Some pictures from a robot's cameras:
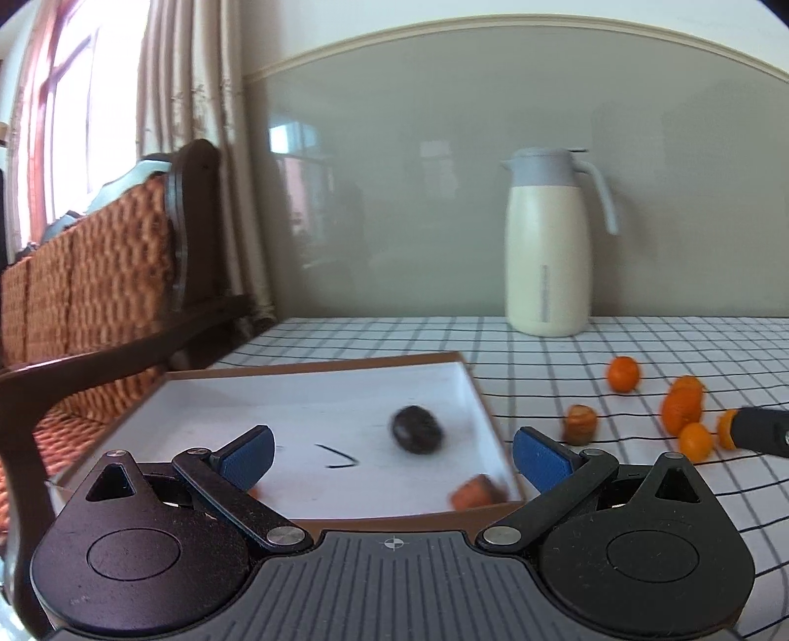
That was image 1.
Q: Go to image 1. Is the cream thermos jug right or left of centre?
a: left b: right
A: b
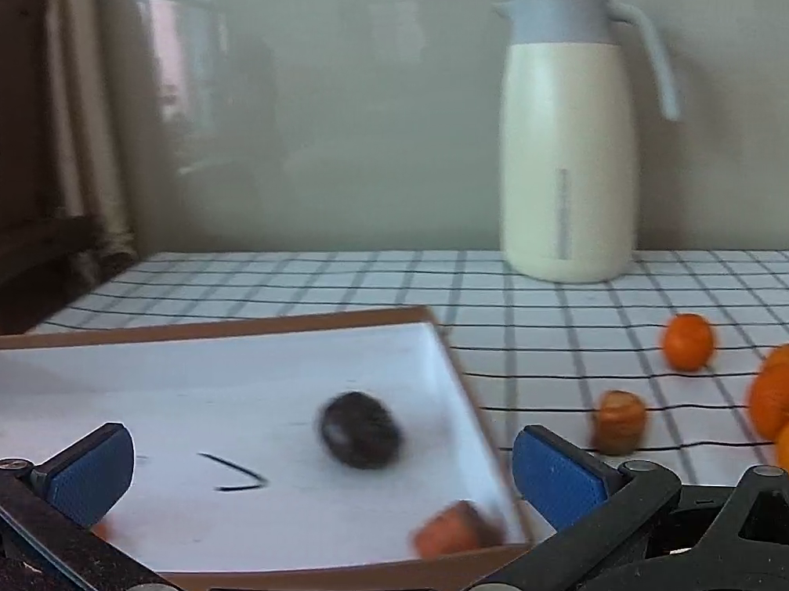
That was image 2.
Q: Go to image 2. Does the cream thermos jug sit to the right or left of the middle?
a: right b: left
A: a
